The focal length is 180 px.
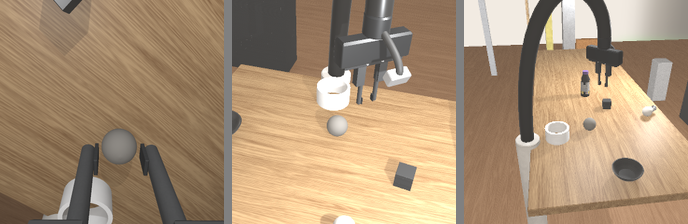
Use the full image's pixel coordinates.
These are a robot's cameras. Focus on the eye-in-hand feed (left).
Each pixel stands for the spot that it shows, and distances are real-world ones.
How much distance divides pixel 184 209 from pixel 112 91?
0.29 m

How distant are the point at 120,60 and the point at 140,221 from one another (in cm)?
33.2

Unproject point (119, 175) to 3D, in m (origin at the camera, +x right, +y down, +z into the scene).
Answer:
(0.013, 0.115, 0.328)

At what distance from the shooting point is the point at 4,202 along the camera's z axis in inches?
53.96

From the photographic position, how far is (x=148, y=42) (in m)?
0.24

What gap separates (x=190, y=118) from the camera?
0.936 feet

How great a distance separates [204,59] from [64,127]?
0.737ft

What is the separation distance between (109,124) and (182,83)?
12.2 cm

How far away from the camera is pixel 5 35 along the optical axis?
0.744 feet

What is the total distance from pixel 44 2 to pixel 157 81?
0.575 ft

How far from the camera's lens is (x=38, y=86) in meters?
0.26

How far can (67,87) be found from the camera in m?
0.26

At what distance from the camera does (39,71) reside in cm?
24.7

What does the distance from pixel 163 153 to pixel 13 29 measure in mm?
286

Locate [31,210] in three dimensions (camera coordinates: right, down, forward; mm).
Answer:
(-632, 771, 1413)

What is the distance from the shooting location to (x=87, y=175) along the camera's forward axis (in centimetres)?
8.4

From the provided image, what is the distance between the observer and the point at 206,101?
10.81 inches

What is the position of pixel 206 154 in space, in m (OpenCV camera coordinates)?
(0.162, 0.073, 0.315)
